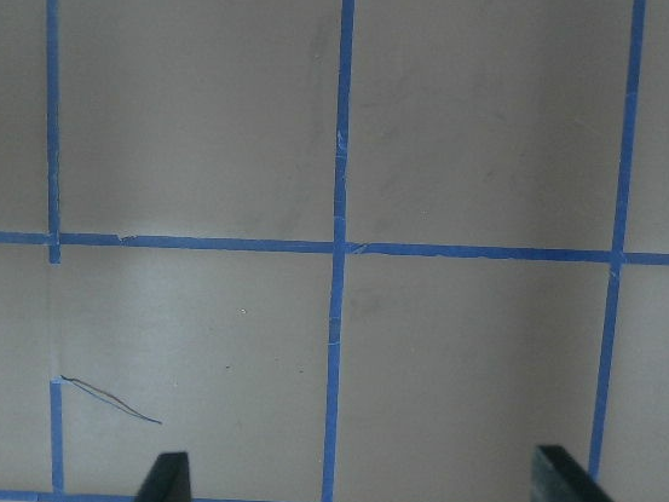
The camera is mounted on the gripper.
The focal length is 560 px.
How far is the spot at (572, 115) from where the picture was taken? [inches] 18.8 inches
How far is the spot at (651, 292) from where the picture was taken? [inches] 19.5 inches
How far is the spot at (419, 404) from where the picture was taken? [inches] 19.7 inches
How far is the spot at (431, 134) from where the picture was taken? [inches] 18.8 inches
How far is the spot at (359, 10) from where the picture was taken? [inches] 18.3 inches
